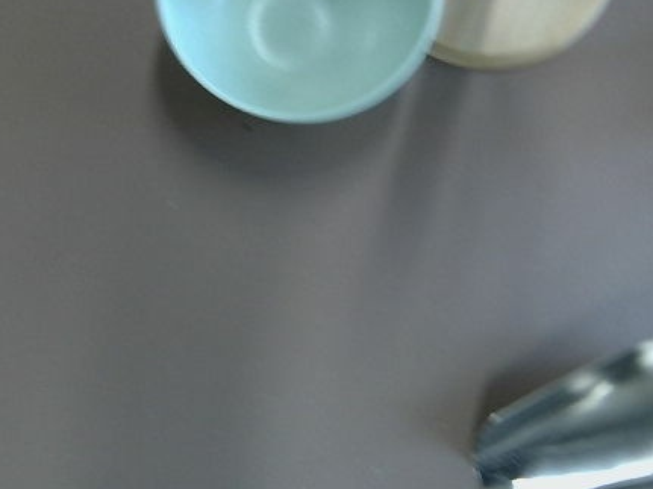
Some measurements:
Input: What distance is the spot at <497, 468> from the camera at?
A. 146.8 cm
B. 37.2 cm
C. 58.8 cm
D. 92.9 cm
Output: B
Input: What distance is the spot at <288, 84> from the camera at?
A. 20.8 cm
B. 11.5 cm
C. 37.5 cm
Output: C
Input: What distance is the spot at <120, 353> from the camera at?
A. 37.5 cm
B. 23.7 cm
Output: A
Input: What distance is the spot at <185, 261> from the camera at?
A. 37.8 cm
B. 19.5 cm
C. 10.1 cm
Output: A
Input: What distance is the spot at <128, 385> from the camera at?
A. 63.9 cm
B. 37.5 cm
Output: B
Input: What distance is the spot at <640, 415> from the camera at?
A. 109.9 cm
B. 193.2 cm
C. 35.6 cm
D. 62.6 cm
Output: C
